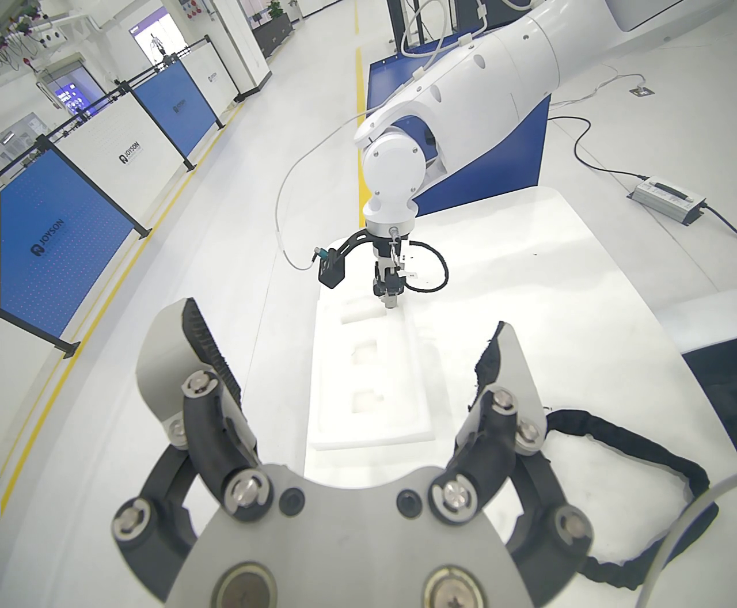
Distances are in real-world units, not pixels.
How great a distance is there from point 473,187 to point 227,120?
5550 millimetres

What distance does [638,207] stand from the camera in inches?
46.83

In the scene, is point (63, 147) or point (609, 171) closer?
point (609, 171)

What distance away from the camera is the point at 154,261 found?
2.52 metres

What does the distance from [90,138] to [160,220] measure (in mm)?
976

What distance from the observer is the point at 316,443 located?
0.43 metres

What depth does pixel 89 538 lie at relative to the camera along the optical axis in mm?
1145

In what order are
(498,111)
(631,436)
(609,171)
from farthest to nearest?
(609,171), (631,436), (498,111)

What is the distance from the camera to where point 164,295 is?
2.12 meters

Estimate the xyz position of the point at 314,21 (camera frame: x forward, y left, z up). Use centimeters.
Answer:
(603.9, 90.4, 674.7)

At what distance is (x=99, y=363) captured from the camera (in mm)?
1905

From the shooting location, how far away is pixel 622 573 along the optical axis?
250mm

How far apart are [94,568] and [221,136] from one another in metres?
5.16

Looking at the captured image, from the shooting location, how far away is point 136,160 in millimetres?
3001

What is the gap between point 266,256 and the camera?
1.94m

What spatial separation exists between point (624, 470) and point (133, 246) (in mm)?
3832

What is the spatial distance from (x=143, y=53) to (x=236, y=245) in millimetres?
4715

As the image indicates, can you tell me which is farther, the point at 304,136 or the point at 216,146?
the point at 216,146

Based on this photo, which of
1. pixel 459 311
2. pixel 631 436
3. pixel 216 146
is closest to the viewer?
pixel 631 436

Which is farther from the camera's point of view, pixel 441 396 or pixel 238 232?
pixel 238 232

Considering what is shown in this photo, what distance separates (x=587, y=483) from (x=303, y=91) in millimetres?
5310

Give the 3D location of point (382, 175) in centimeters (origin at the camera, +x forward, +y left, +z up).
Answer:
(32.5, -3.6, 15.9)

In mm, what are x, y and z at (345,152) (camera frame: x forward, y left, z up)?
(2469, 63, 1423)
